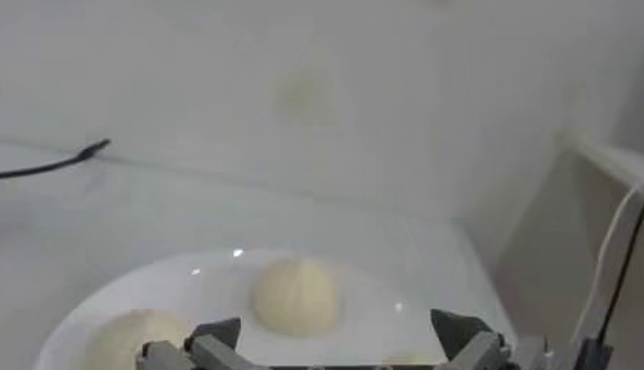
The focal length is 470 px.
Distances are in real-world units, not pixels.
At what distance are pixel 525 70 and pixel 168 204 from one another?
518mm

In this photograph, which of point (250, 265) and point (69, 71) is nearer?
point (250, 265)

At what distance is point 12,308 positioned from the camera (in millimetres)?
414

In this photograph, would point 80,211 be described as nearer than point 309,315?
No

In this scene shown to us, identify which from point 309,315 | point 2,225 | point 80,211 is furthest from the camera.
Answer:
point 80,211

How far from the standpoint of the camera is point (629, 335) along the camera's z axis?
0.735 m

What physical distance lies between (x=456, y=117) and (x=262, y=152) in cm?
27.2

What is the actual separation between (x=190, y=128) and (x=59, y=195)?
20.0cm

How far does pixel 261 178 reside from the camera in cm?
68.1

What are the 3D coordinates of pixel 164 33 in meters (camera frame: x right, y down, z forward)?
(-0.206, -0.197, 0.622)

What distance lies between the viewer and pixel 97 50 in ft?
2.073

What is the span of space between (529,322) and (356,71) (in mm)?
485

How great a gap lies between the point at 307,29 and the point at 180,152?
0.246 m

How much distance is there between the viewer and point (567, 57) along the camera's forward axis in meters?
0.621

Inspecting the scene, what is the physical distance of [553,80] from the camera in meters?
0.630

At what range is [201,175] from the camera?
699mm

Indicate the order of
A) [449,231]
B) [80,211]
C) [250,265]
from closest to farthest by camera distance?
[250,265]
[80,211]
[449,231]

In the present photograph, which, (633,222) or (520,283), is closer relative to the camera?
(633,222)

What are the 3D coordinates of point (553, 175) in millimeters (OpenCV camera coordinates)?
(330, -13, 671)

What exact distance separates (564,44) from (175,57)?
1.665 feet

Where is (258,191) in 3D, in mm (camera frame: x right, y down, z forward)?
(-96, 10, 709)

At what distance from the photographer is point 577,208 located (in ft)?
2.242

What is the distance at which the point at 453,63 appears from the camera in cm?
62.6
